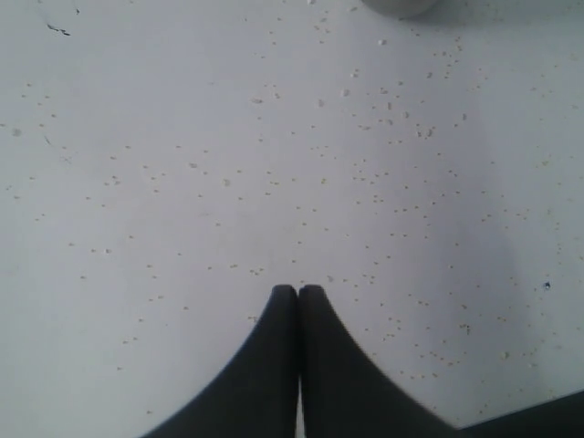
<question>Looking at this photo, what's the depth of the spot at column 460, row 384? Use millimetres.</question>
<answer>The spot at column 460, row 384 sits about 296 mm away.</answer>
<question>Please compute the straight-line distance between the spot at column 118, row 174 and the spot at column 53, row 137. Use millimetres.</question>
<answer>About 43 mm.</answer>
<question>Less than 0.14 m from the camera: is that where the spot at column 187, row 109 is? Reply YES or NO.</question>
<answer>NO.</answer>
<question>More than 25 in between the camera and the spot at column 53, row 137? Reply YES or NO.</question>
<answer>NO.</answer>
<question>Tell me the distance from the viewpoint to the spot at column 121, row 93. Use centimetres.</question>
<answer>28.0 cm or so.</answer>
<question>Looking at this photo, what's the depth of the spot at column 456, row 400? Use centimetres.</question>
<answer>Approximately 29.4 cm.</answer>
